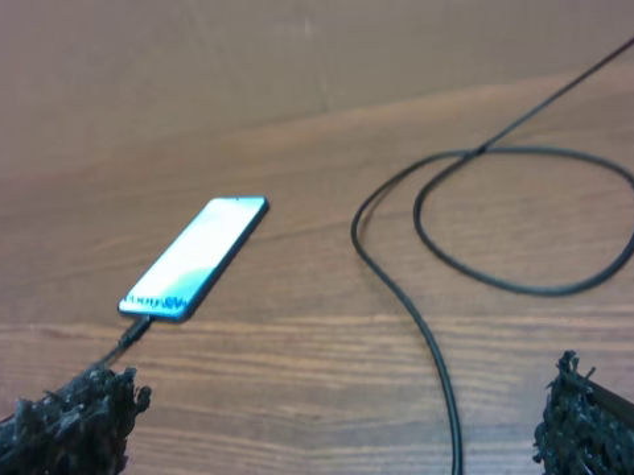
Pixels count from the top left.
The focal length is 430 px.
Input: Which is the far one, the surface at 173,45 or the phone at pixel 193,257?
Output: The surface at 173,45.
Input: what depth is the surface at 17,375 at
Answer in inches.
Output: Around 13.9 in.
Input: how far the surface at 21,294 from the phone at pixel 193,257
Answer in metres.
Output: Around 0.196 m.
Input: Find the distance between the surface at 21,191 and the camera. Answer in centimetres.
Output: Around 70.3 cm.
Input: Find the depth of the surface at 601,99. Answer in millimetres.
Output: Around 428 mm.
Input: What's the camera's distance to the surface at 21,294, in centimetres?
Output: Around 45.0 cm.
